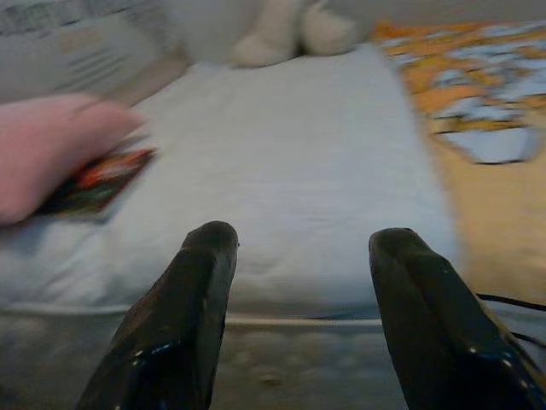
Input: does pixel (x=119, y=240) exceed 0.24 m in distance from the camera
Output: yes
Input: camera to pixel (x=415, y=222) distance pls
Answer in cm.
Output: Roughly 42.0 cm.
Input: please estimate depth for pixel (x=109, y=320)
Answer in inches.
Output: It's 18.6 in away.
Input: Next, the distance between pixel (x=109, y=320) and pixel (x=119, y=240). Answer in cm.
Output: My estimate is 11.0 cm.
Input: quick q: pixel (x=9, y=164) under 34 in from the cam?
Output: yes
